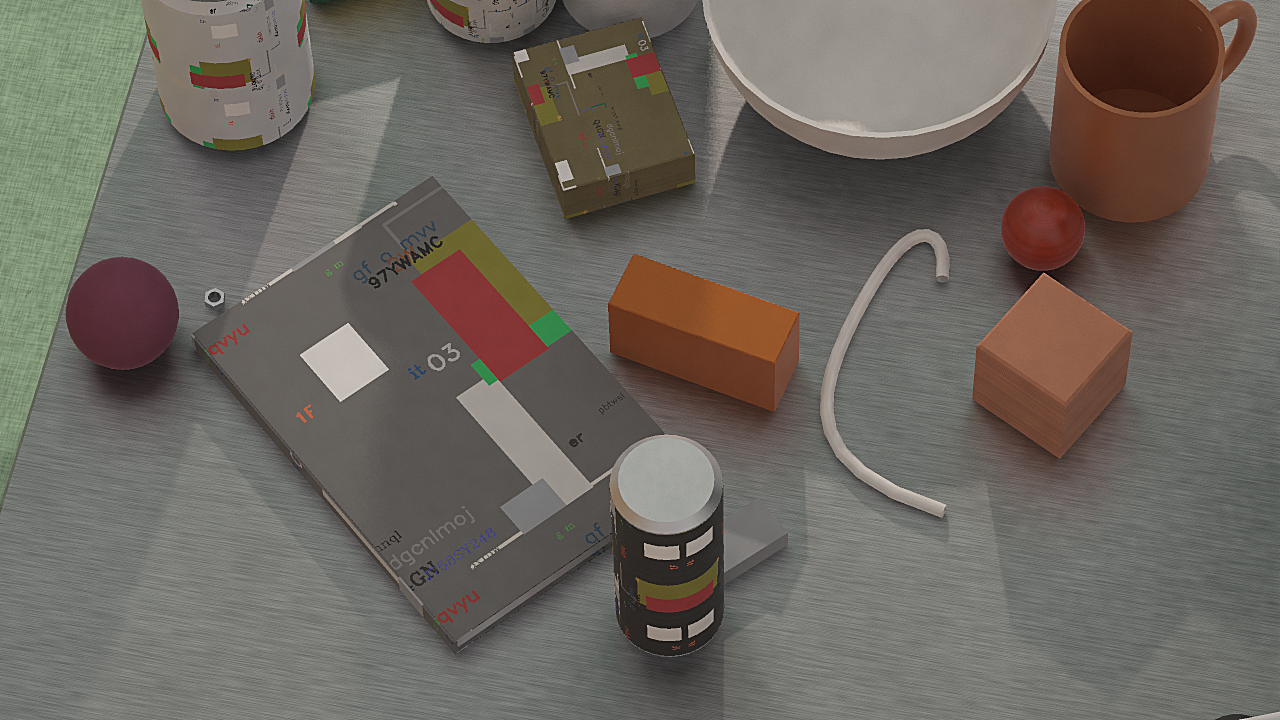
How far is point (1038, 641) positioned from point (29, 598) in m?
0.50

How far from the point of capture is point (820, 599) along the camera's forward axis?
2.35 metres

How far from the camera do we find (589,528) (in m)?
2.36

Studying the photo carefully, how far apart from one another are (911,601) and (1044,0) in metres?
0.33

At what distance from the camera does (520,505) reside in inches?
93.25

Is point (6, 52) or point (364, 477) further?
point (6, 52)

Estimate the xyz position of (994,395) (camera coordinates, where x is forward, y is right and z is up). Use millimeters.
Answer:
(2389, 176, -18)

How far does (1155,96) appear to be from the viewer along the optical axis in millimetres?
2495

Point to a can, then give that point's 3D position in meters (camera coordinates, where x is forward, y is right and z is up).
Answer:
(668, 544), at (2.236, 0.013, -0.086)

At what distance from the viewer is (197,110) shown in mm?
2460

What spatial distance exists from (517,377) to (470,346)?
1.19 inches

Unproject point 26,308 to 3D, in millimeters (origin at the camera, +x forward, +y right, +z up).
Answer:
(3379, -432, 36)

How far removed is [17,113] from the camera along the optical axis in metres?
3.46

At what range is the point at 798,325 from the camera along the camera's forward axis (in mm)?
2390

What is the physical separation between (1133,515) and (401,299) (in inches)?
15.14

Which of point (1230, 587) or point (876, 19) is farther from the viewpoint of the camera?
point (876, 19)

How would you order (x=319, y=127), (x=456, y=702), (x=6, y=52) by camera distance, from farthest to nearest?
(x=6, y=52), (x=319, y=127), (x=456, y=702)

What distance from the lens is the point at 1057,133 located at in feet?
8.02

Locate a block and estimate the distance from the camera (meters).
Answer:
(704, 332), 2.376 meters
